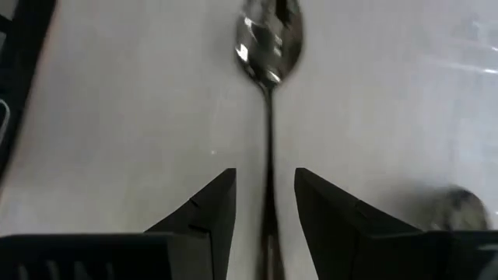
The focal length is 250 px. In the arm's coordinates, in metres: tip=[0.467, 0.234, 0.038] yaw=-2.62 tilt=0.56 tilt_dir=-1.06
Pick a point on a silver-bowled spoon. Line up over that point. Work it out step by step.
Silver-bowled spoon: pixel (268, 43)
Where the gripper would land: (269, 183)
Offset right in the image ≈ -0.001 m
Offset up in the image ≈ 0.073 m
Image right, in the arm's axes = (cos(yaw), sin(yaw)) = (cos(-2.62), sin(-2.62)) = (-0.867, -0.498)
Image up, in the arm's axes = (-sin(yaw), cos(yaw)) = (0.498, -0.867)
Move = offset right × image right + offset up × image up = -0.001 × (-0.867, -0.498) + 0.073 × (0.498, -0.867) = (0.037, -0.063) m
Goal = tip + move = (0.467, 0.234) + (0.037, -0.063) = (0.504, 0.171) m
Length of the move = √(0.037² + (-0.063)²) = 0.073 m
Lined up before the move (within 0.02 m)? 0.073 ≥ 0.02, so no
